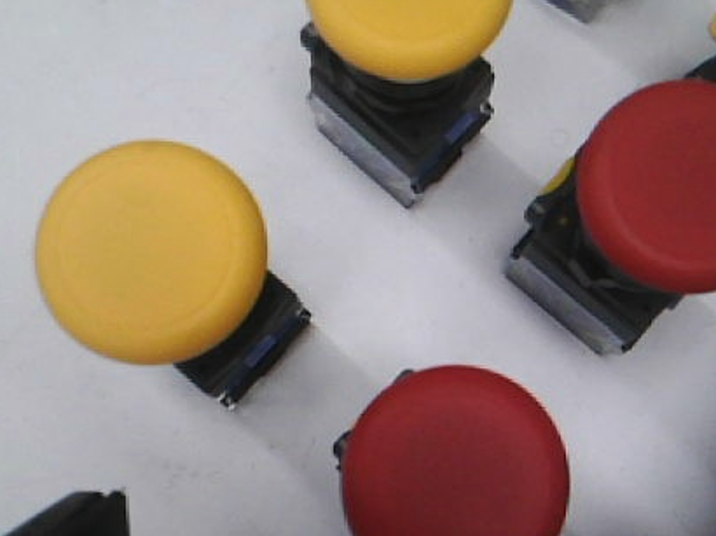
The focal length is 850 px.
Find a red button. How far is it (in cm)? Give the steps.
Position in the image: (458, 481)
Edge pixels: (342, 502), (568, 464)
Size in pixels = √((568 − 342)² + (502 − 464)²) = 229 px
Actual size ≈ 3.8 cm
Depth = focal length × actual size / size in pixels = 850 × 3.8 / 229 = 14.1 cm
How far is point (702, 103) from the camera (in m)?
0.152
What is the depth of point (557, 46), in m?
0.233
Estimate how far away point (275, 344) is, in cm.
19.2
